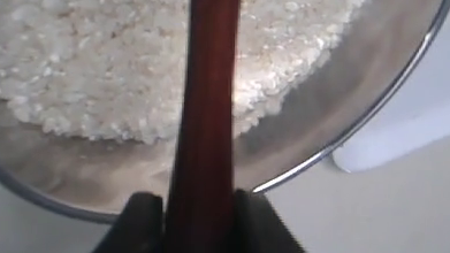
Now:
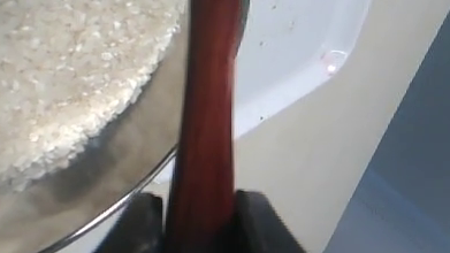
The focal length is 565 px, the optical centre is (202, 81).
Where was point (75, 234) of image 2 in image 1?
hidden
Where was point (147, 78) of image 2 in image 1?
[337, 39]
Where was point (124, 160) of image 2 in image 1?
[304, 126]
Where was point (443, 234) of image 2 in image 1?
out of view
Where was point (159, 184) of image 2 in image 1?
[348, 174]
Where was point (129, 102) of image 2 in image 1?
[314, 65]
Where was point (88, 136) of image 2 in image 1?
[266, 95]
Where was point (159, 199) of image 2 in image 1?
on the gripper
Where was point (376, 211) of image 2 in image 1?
out of view
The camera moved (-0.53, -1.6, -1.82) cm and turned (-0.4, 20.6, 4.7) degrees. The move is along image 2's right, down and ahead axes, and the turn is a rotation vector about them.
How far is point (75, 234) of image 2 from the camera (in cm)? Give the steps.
Same point in image 1: hidden, so can't triangulate
Depth ≈ 20.1 cm
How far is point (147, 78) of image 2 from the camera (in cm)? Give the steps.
Same point in image 1: (337, 39)
Lens distortion: small
Corrected for the turn = (337, 39) rotated by (0.4, -20.6, -4.7) degrees = (127, 33)
Disparity in y = 33 − 78 = -45 px
Pixels from centre = 33 − 81 = -48 px
Depth = (focal length × move down − pixels from centre × move ahead) ÷ disparity = (565 × (-1.6) − (-48) × (-1.82)) ÷ (-45) = (-904 − 87.36) ÷ (-45) = -991.36 ÷ (-45) = 22.0 cm
